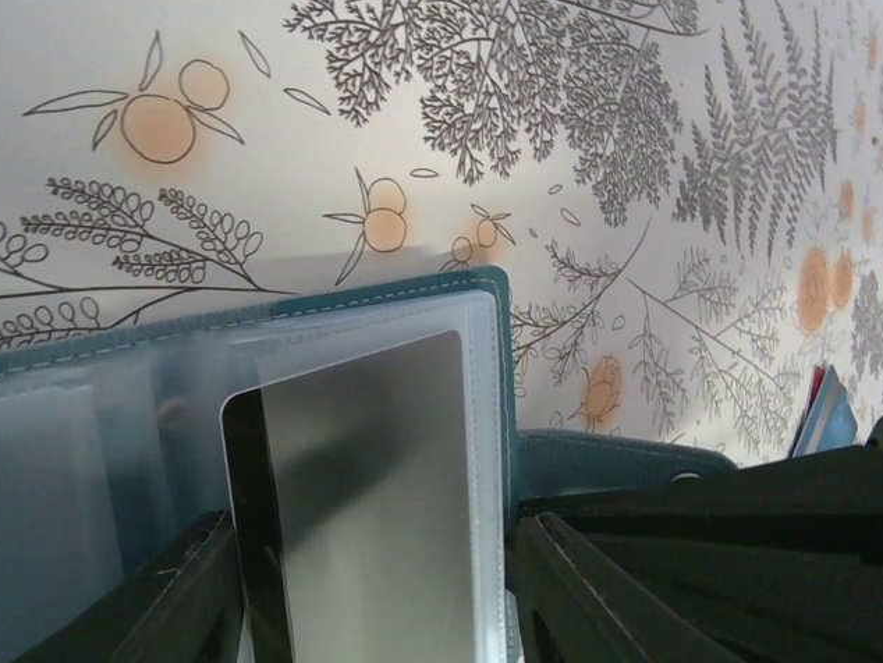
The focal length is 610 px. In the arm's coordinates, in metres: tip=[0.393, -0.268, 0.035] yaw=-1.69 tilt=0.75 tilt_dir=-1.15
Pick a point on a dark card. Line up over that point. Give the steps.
Dark card: at (364, 467)
Going straight down, the gripper lands at: (339, 521)
Gap right in the image ≈ 0.005 m
Gap up in the image ≈ 0.009 m
Image right, in the arm's axes = (cos(yaw), sin(yaw)) = (cos(-1.69), sin(-1.69)) = (-0.119, -0.993)
Image up, in the arm's axes = (-sin(yaw), cos(yaw)) = (0.993, -0.119)
Move = gap right * image right + gap up * image up = 0.005 * (-0.119, -0.993) + 0.009 * (0.993, -0.119) = (0.008, -0.006) m
Target = tip + move = (0.393, -0.268) + (0.008, -0.006) = (0.401, -0.274) m
Length of the move = sqrt(0.008^2 + (-0.006)^2) = 0.010 m
Already lined up (within 0.02 m)? 0.010 < 0.02, so yes
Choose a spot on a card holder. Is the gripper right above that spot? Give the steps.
Card holder: at (198, 329)
Going straight down, the gripper lands at: (339, 521)
Gap right in the image ≈ -0.020 m
Gap up in the image ≈ 0.034 m
Image right, in the arm's axes = (cos(yaw), sin(yaw)) = (cos(-1.69), sin(-1.69)) = (-0.119, -0.993)
Image up, in the arm's axes = (-sin(yaw), cos(yaw)) = (0.993, -0.119)
Move = gap right * image right + gap up * image up = -0.020 * (-0.119, -0.993) + 0.034 * (0.993, -0.119) = (0.036, 0.016) m
Target = tip + move = (0.393, -0.268) + (0.036, 0.016) = (0.429, -0.252) m
Length of the move = sqrt(0.036^2 + 0.016^2) = 0.039 m
Lined up (within 0.02 m)? 0.039 >= 0.02, so no
